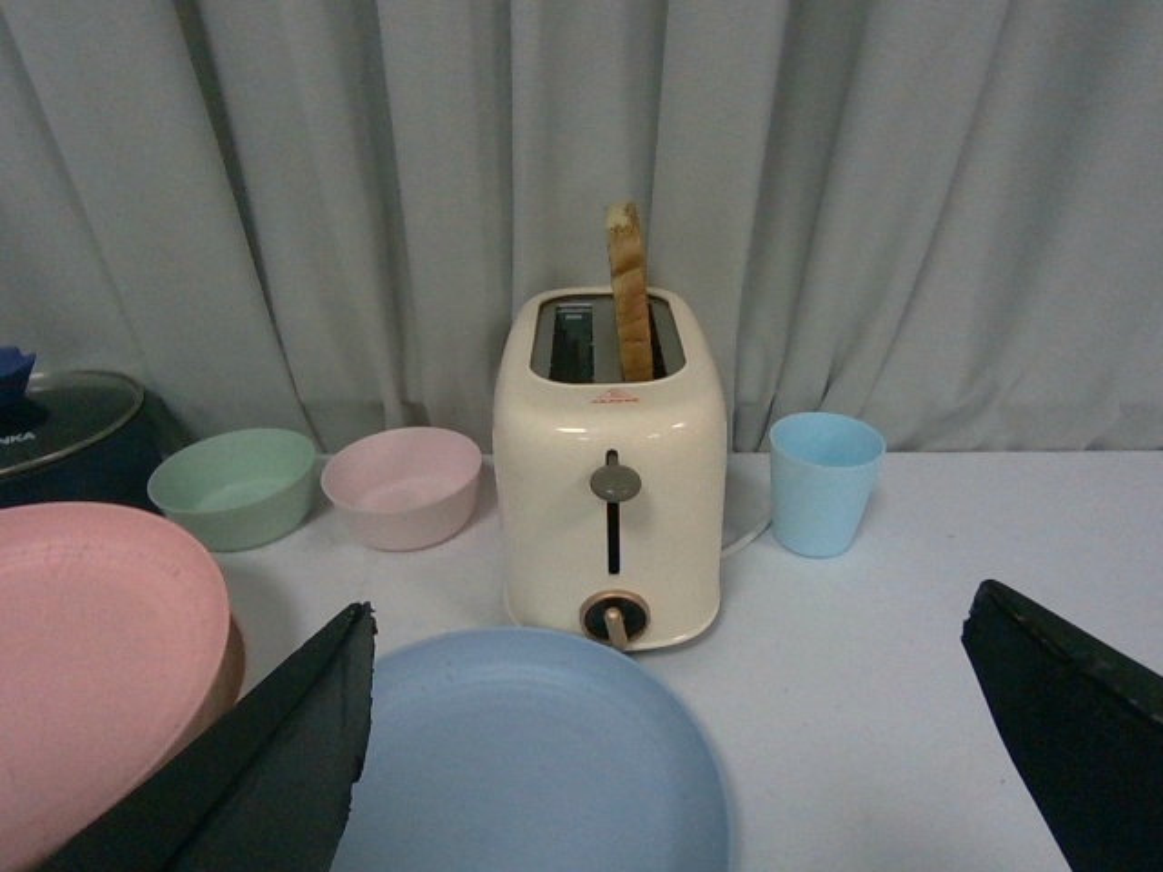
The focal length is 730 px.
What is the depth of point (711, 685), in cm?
41.4
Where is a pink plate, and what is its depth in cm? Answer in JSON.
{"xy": [91, 654], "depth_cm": 43.2}
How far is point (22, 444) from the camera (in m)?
0.49
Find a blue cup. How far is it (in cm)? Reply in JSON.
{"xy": [824, 480], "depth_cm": 47.0}
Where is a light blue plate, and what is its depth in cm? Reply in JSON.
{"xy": [527, 754], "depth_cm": 37.0}
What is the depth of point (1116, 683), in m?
0.08
